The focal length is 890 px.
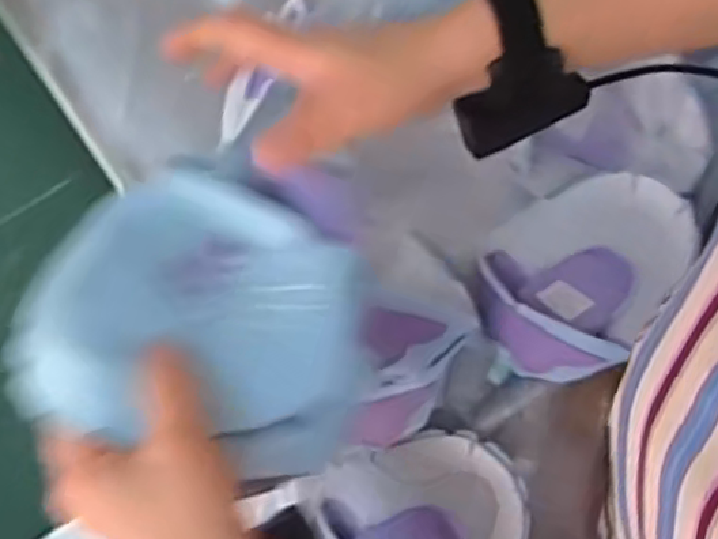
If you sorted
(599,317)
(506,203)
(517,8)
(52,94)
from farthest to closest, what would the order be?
(52,94), (506,203), (599,317), (517,8)

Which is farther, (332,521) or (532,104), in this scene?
(332,521)

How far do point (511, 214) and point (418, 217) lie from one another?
73 mm

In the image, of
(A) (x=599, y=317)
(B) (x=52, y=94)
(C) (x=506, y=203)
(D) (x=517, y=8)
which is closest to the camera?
(D) (x=517, y=8)

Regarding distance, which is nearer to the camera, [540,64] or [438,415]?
[540,64]

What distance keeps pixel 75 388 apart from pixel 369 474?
0.309 meters

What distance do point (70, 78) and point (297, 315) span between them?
17.33 inches

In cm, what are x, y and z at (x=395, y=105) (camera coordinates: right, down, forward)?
(1.7, -7.7, 41.6)

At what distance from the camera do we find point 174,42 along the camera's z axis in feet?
1.475

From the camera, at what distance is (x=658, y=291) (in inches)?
23.71

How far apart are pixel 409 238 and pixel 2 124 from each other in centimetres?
37.5

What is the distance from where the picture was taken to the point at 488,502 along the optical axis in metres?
0.631

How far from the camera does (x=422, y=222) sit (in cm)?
67.6

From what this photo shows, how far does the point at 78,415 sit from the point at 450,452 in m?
0.319

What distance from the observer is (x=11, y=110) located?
0.777 m

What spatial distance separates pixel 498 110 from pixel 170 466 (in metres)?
0.235

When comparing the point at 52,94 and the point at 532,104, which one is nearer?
the point at 532,104

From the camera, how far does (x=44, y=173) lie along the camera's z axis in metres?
0.761

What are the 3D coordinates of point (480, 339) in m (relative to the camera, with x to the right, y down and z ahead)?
(0.089, 0.051, 0.647)

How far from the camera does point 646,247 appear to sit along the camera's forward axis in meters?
0.626

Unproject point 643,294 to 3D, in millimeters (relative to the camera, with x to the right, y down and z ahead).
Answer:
(197, 17, 608)

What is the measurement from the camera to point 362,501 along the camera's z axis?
0.644m

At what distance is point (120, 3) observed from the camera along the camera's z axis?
0.789m
